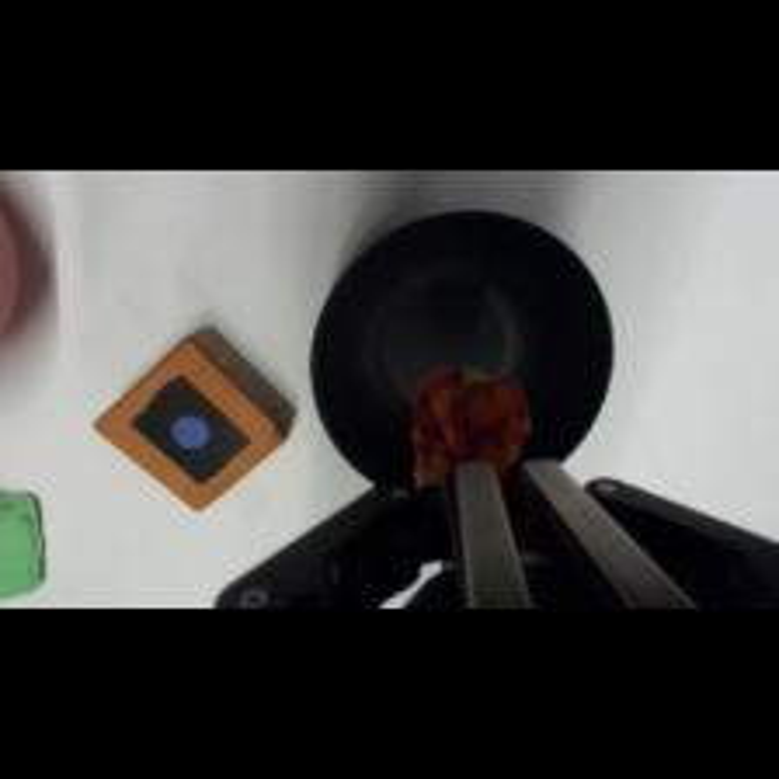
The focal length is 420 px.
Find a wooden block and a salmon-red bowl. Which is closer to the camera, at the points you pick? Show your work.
Wooden block: pixel (203, 419), depth ≈ 26.5 cm
Salmon-red bowl: pixel (8, 262), depth ≈ 23.8 cm
Depths: 23.8 < 26.5
Closer: salmon-red bowl
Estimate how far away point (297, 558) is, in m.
0.09
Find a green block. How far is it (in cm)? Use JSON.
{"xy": [19, 516], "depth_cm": 30.4}
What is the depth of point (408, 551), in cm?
10.9
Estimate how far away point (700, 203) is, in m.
0.28
